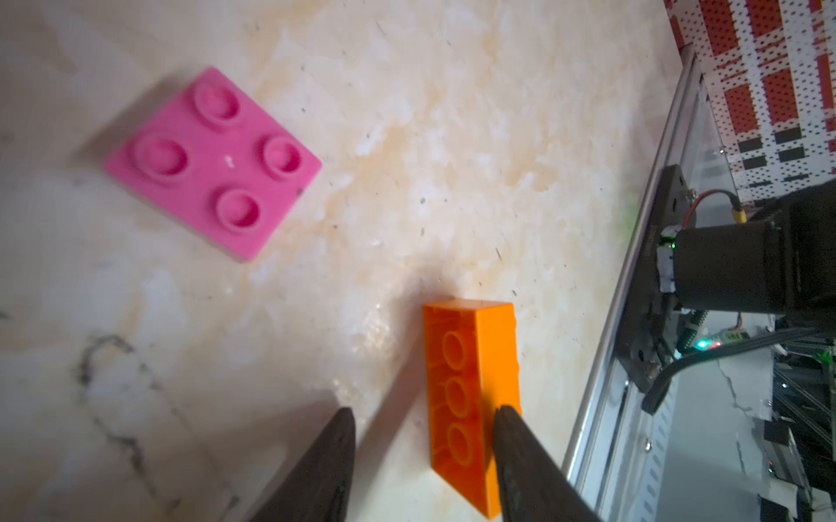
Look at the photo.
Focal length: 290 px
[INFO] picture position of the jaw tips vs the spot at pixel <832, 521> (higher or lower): higher
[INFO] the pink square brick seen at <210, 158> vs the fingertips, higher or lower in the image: higher
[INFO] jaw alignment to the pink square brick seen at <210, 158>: 4.8 cm to the left, 7.7 cm up
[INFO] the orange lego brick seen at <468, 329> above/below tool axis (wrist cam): 2.4 cm up
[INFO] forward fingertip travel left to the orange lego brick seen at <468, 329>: 1.5 cm
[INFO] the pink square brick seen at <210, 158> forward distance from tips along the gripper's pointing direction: 0.7 cm
